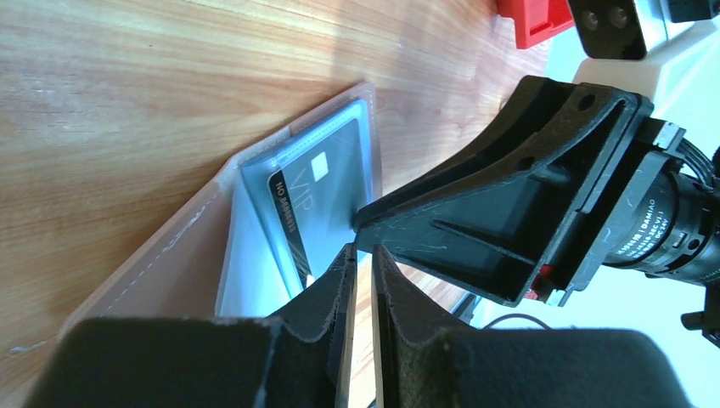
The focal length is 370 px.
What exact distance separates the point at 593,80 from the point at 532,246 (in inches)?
3.51

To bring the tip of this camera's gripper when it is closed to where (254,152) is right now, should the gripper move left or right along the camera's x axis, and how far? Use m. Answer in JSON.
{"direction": "left", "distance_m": 0.041}

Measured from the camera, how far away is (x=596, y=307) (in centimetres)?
66.4

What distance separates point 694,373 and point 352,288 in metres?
0.75

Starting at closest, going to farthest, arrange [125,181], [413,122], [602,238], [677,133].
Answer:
[125,181]
[677,133]
[602,238]
[413,122]

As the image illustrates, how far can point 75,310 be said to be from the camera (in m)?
0.10

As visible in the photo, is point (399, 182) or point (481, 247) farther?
point (399, 182)

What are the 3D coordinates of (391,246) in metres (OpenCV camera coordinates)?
(0.012, 0.018, 0.172)

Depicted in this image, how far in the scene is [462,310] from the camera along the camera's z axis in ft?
1.75

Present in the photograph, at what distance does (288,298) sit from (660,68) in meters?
0.18

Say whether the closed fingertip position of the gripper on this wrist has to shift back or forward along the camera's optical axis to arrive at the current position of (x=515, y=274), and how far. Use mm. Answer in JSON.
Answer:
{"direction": "forward", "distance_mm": 19}

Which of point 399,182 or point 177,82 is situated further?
point 399,182

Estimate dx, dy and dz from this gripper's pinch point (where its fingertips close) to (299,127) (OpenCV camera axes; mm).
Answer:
(-27, -51, 4)

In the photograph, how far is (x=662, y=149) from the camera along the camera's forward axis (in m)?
0.14

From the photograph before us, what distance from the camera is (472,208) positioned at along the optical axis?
164 mm

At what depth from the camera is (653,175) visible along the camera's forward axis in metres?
0.15

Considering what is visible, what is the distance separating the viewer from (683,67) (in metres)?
0.15

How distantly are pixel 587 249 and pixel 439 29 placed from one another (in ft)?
0.55

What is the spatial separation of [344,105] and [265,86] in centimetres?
4.4

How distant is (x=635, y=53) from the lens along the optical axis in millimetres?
158

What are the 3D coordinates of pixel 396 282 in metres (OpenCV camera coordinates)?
(0.008, 0.021, 0.102)

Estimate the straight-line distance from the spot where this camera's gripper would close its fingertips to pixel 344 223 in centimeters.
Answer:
3.5

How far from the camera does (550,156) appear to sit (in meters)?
0.14

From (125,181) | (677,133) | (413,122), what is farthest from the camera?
(413,122)

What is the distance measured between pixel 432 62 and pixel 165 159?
0.19m

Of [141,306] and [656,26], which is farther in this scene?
[656,26]

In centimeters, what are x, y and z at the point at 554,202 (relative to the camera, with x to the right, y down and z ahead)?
(8.0, -0.2, 15.6)
